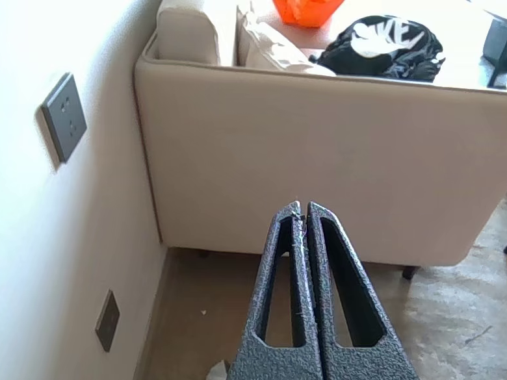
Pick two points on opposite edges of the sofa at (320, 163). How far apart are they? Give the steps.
Real size ≈ 83.3 cm
Edges: (142, 134), (502, 194)
Size in pixels = √((502 - 142)² + (194 - 134)²) = 365 px
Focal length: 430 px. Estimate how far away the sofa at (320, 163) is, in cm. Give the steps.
Distance from the camera = focal length × real size / size in pixels = 430 × 83.3 / 365 = 98.1 cm
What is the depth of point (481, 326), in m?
1.247
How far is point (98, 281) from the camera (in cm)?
71.4
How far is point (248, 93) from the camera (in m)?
0.824
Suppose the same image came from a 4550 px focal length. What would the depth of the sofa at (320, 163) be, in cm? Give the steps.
Distance from the camera = focal length × real size / size in pixels = 4550 × 83.3 / 365 = 1038.4 cm
